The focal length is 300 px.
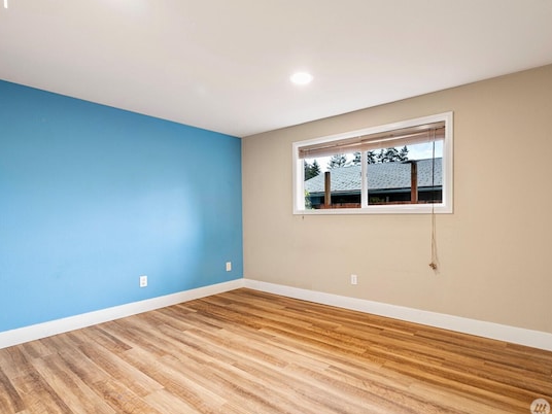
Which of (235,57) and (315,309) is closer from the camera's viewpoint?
(235,57)

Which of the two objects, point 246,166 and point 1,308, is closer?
point 1,308

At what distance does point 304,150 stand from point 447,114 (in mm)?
1835

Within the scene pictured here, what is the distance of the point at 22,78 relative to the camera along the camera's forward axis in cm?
281

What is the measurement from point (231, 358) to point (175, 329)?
0.96m

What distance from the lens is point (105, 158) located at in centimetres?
350

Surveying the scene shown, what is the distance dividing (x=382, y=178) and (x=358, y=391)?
223 centimetres

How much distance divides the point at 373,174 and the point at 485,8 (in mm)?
1981

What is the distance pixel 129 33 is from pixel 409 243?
9.95 feet

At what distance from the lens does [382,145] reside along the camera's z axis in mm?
3367

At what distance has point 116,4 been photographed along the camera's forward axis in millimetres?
1784

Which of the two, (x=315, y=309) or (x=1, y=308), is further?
(x=315, y=309)

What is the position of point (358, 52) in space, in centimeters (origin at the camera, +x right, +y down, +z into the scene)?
(62, -115, 221)

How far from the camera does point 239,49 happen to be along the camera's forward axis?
7.36 feet

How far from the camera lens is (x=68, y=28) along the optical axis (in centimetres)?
202

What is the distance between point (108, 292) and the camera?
350cm

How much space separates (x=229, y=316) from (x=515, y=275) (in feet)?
9.40

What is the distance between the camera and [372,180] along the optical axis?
3.51 metres

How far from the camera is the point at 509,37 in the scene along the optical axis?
1950mm

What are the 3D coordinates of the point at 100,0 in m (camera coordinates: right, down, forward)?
(-0.98, -1.16, 1.75)

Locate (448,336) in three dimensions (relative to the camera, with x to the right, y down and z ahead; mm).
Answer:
(1600, 1196, 2720)

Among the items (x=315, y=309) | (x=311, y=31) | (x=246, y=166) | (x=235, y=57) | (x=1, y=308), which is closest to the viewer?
(x=311, y=31)

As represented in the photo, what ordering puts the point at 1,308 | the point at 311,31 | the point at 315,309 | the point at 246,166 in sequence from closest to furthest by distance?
the point at 311,31, the point at 1,308, the point at 315,309, the point at 246,166
